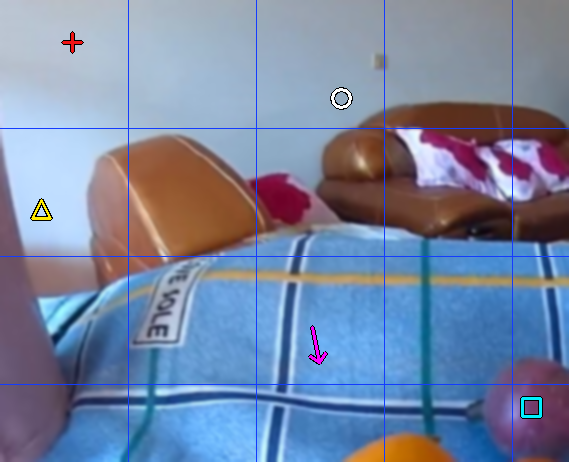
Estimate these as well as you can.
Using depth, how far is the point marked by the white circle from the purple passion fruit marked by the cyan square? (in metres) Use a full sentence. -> The distance of the point marked by the white circle from the purple passion fruit marked by the cyan square is about 2.65 m.
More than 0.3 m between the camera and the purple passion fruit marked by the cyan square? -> no
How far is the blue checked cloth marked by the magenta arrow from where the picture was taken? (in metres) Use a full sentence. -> Judging by eye, the blue checked cloth marked by the magenta arrow is 0.27 m from the camera.
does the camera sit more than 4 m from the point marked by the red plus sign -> no
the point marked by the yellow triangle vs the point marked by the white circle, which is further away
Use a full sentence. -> In this photo, of the point marked by the yellow triangle and the point marked by the white circle, the more distant one is the point marked by the white circle.
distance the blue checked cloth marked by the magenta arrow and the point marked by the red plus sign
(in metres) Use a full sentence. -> Between the blue checked cloth marked by the magenta arrow and the point marked by the red plus sign, the distance is 2.25 m.
